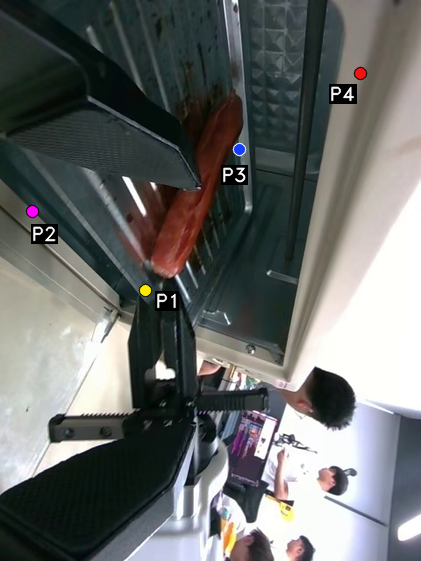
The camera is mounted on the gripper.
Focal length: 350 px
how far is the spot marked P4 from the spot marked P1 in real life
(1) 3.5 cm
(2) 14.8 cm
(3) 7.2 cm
(2) 14.8 cm
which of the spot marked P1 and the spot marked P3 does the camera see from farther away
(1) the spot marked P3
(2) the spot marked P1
(1) the spot marked P3
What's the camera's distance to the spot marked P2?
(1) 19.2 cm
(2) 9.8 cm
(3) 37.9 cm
(1) 19.2 cm
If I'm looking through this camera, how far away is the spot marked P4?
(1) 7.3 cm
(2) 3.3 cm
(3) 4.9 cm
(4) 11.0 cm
(1) 7.3 cm
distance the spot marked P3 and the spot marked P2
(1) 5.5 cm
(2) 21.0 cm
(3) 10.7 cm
(2) 21.0 cm
